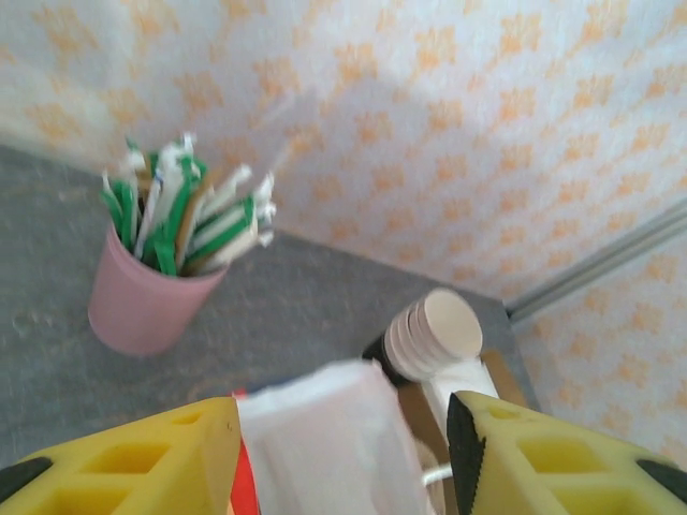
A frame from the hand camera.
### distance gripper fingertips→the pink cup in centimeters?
Around 34.4 cm, I'd say.

